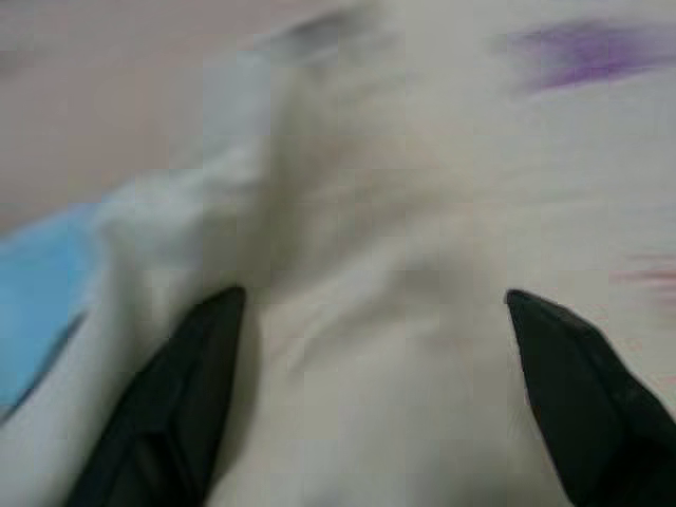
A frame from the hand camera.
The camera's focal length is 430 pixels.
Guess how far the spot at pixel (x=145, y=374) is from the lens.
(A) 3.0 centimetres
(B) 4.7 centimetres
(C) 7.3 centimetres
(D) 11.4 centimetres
C

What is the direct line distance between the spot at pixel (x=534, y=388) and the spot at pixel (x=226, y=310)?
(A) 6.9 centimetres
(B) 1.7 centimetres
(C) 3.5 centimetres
A

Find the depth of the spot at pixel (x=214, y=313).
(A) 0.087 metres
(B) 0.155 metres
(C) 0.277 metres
A

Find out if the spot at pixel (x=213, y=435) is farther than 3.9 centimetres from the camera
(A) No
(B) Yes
B

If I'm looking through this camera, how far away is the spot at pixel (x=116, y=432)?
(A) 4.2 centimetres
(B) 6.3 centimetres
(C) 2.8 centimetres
B

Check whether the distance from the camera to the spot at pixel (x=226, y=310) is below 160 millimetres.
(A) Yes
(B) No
A

